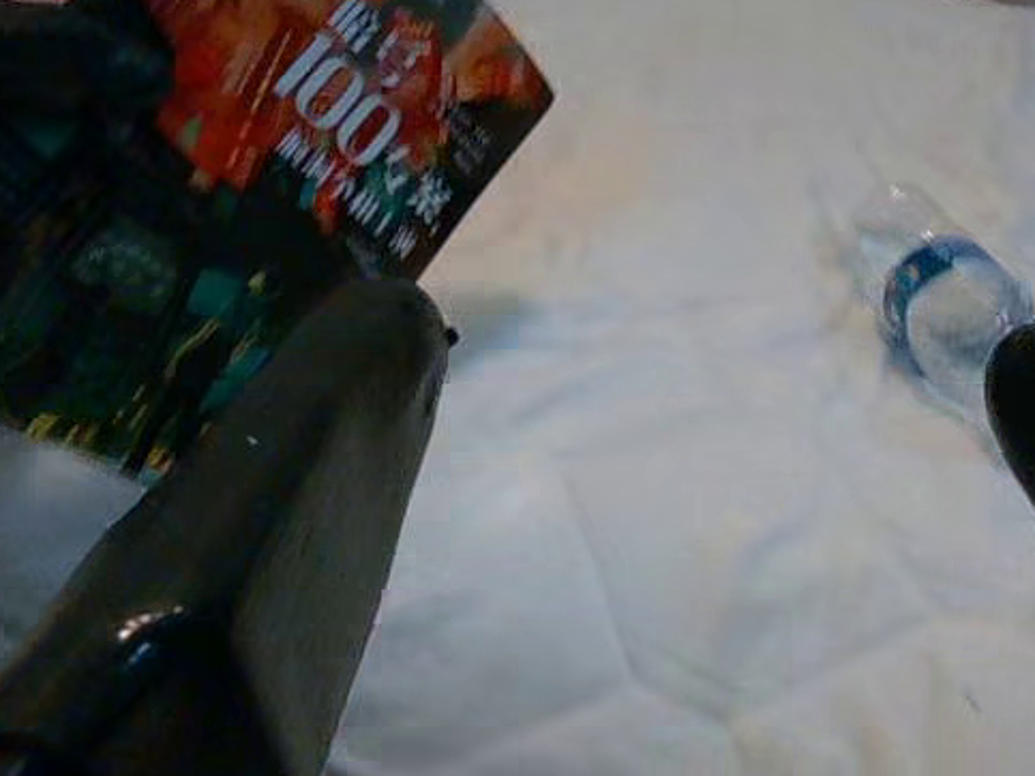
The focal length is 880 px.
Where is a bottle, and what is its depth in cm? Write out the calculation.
Position in the image: (943, 301)
Endpoints: (894, 348), (984, 251)
Span in the image = sqrt((984 - 894)**2 + (348 - 251)**2) = 132 px
True span ~ 6.4 cm
Distance = focal length * true span / span in the image = 880 * 6.4 / 132 = 42.7 cm
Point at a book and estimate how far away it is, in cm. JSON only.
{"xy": [348, 99], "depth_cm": 29.6}
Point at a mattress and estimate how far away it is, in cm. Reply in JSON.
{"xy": [706, 560], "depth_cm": 33.2}
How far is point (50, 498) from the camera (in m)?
0.35
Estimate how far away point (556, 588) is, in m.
0.32
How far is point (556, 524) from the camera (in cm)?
33.7
